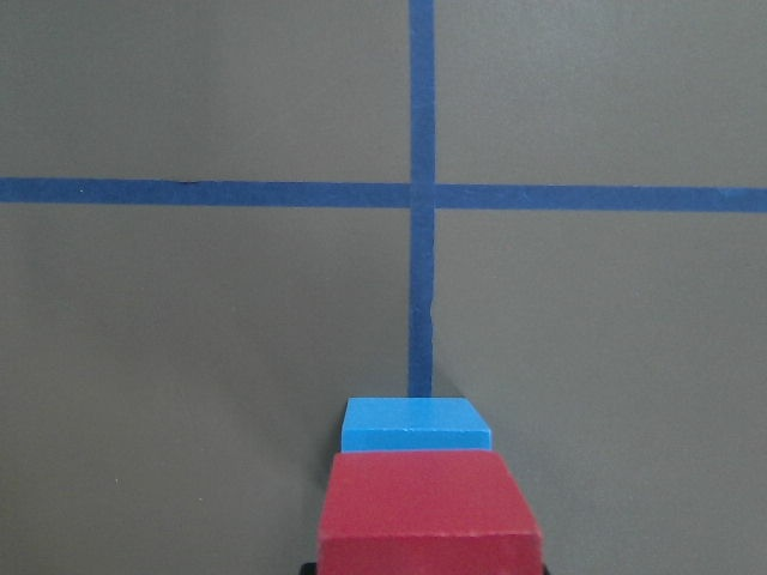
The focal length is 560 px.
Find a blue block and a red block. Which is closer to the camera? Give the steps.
Blue block: pixel (379, 424), depth ~ 18.5 cm
Red block: pixel (405, 512), depth ~ 13.2 cm
Comparison: 13.2 < 18.5
Closer to the camera: red block
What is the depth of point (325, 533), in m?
0.12
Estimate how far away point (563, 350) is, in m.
0.23
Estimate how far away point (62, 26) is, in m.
0.22
